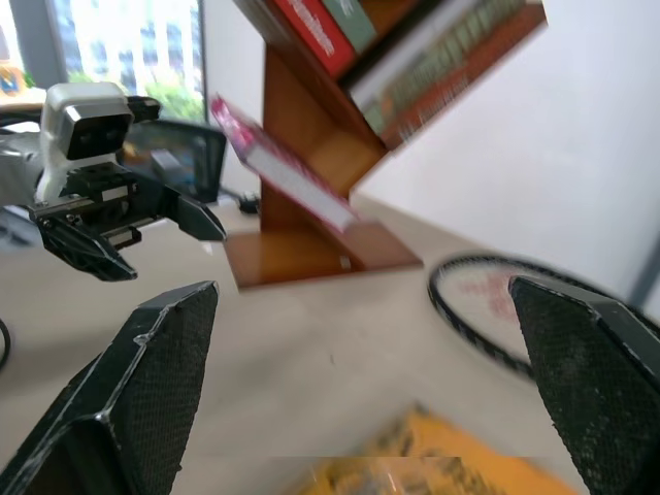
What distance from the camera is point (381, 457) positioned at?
0.999 ft

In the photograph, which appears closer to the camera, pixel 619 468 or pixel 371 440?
pixel 619 468

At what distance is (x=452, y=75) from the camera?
19.12 inches

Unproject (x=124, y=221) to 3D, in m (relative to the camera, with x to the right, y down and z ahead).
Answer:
(-0.154, -0.020, 0.307)

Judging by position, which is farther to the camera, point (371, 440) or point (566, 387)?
point (371, 440)

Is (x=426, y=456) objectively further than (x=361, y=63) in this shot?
No

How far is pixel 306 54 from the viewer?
43.9 centimetres

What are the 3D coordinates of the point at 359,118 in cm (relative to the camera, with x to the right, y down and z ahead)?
(4.0, -15.8, 49.3)

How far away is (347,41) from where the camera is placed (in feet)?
1.435

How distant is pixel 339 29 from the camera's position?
0.429m

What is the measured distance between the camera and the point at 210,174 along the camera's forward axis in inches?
42.94

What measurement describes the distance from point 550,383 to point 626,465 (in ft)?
0.072

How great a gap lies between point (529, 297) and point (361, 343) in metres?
0.376

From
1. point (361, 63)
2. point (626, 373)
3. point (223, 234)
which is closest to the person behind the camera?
point (626, 373)

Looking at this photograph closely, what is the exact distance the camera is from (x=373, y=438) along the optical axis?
339 mm

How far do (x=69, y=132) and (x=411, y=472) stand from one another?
33.4cm

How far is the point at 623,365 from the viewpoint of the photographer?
64mm

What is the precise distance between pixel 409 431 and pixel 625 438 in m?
0.292

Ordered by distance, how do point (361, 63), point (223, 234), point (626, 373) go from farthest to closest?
point (361, 63) → point (223, 234) → point (626, 373)

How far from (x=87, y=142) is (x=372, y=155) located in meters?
0.339

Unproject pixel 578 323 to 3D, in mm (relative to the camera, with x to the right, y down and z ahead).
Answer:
(47, 14, 76)

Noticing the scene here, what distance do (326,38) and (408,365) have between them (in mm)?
358

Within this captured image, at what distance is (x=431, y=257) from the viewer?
65.7 cm
